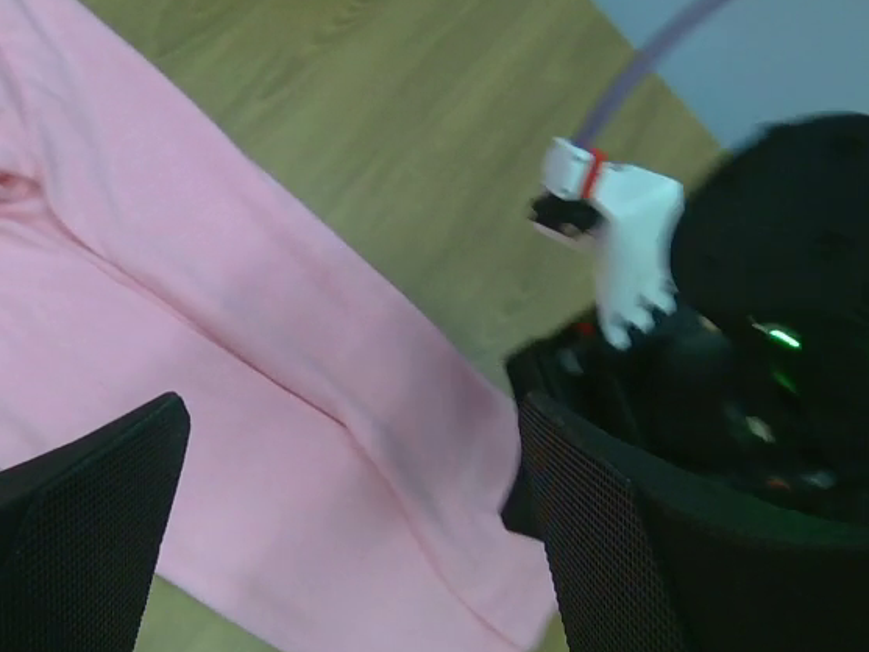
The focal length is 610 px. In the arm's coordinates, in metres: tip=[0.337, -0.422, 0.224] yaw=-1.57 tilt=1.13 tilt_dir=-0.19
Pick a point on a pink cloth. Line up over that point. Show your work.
Pink cloth: at (85, 256)
Spot straight below the gripper: (229, 441)
Gap right in the image ≈ -0.081 m
Gap up in the image ≈ 0.097 m
Image right, in the arm's axes = (cos(yaw), sin(yaw)) = (cos(-1.57), sin(-1.57)) = (0.001, -1.000)
Image up, in the arm's axes = (-sin(yaw), cos(yaw)) = (1.000, 0.001)
Move = gap right × image right + gap up × image up = -0.081 × (0.001, -1.000) + 0.097 × (1.000, 0.001) = (0.097, 0.081) m
Goal = tip + move = (0.337, -0.422) + (0.097, 0.081) = (0.434, -0.341) m
Length of the move = √(0.097² + 0.081²) = 0.126 m
Lined up before moving (within 0.02 m)? 0.126 ≥ 0.02, so no
